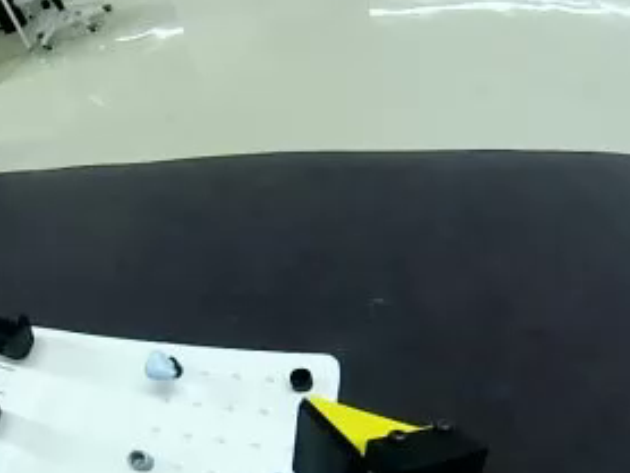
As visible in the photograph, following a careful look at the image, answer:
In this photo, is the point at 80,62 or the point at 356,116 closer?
the point at 356,116

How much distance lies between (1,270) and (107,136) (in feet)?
5.395

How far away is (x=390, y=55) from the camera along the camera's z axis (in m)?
1.925

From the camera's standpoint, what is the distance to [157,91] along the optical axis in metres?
2.004

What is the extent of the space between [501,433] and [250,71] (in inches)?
77.53

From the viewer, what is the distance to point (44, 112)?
2085 mm

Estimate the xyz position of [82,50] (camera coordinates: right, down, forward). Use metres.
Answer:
(-1.334, -1.158, 2.508)

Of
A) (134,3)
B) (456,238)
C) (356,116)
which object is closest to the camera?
(456,238)

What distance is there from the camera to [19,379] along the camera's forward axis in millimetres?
273

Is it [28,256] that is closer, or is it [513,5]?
[28,256]

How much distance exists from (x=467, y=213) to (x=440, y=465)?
0.285 meters

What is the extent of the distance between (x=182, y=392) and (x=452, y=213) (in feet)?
0.725

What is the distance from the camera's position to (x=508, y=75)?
172.8 centimetres

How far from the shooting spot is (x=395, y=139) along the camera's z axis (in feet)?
5.116

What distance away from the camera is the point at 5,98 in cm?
230.2

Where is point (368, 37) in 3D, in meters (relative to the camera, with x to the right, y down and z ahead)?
(0.295, -0.882, 2.060)

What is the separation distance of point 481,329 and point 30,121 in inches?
94.62

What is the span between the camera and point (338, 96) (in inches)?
69.70

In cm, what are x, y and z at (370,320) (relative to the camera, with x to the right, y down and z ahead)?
(3.6, 5.0, 29.3)

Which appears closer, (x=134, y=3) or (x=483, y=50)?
(x=483, y=50)

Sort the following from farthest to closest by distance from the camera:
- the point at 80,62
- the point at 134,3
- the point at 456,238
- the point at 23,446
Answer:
1. the point at 134,3
2. the point at 80,62
3. the point at 456,238
4. the point at 23,446

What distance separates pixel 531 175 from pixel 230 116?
1565 millimetres

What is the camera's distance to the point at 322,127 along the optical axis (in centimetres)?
165.1
